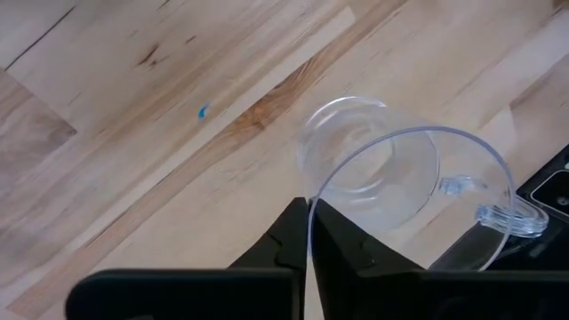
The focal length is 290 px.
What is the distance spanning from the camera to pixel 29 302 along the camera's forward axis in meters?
0.158

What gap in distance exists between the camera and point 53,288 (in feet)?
0.526

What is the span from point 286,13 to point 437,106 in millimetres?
130

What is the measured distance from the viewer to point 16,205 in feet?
0.461

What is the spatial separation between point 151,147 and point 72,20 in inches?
2.53

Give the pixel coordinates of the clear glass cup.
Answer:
(390, 178)

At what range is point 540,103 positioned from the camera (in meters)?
0.246

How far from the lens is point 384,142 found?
0.556ft

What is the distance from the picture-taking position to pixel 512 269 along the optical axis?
0.255 meters

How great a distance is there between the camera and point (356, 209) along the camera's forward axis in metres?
0.162

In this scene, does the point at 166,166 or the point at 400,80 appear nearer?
the point at 166,166

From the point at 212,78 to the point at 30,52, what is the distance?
0.077 metres

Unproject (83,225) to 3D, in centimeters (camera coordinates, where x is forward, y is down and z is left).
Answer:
(15.4, 3.4, 11.0)

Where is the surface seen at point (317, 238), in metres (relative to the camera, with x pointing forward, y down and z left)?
(0.088, 0.023, -0.010)

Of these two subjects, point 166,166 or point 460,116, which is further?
point 460,116

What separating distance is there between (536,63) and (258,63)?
0.753ft

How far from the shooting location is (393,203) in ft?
0.527

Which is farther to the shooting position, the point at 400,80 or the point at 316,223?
the point at 400,80
